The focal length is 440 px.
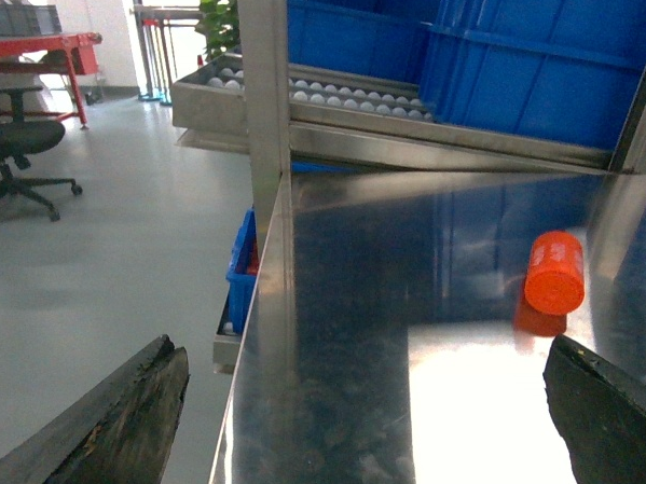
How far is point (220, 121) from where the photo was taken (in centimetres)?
73.0

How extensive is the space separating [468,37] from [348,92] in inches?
16.15

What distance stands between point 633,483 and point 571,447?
1.6 centimetres

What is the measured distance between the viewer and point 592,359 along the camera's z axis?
0.284 ft

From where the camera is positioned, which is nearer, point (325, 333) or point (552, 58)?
point (325, 333)

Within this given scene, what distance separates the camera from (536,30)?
721 mm

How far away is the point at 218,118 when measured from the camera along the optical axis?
727 millimetres

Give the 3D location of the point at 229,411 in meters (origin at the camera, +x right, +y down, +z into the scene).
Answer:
(-0.063, 0.114, 0.289)

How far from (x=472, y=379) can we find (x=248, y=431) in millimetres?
168

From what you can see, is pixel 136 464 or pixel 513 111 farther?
pixel 513 111

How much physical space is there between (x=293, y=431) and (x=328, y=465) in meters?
0.033

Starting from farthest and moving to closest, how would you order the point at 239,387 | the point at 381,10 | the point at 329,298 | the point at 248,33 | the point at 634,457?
1. the point at 381,10
2. the point at 248,33
3. the point at 329,298
4. the point at 239,387
5. the point at 634,457

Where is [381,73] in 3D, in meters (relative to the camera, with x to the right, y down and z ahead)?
(0.160, -0.467, 1.216)

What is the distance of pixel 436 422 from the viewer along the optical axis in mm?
287

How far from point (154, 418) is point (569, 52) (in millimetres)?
852

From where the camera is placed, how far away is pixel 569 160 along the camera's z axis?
77.6cm

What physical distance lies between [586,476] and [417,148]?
2.258 feet

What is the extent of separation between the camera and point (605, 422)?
8.0cm

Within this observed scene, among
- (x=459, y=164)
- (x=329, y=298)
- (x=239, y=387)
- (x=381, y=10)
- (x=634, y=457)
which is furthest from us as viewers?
(x=381, y=10)

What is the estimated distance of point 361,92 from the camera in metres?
1.103

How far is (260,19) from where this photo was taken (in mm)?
611

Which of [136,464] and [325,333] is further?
[325,333]

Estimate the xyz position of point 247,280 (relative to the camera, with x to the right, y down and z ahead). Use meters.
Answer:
(-0.168, 0.086, 0.962)
